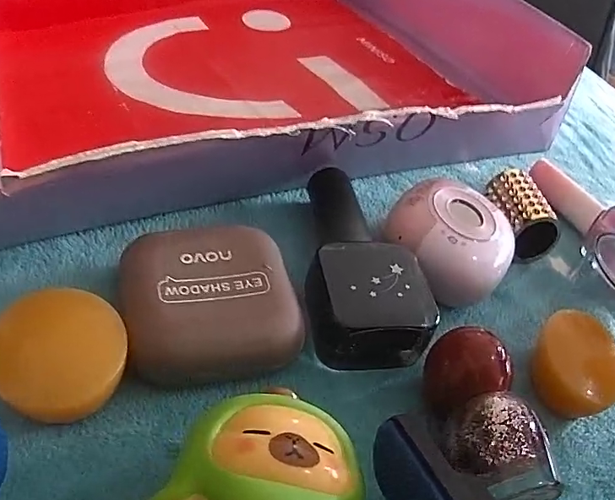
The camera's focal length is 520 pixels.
What's the camera's distance to the point at (35,57)? Use metres. Answer: 0.247 meters, roughly.
Would you say the point at (182,26) or the point at (439,471) is farther from the camera? Answer: The point at (182,26), by depth.
Distance between the point at (16,165) and the point at (35,57) please
Use metres. Answer: About 0.108 meters.
Depth check: which is nearer the camera, the point at (148,178) or the point at (16,165)? Answer: The point at (148,178) is closest.
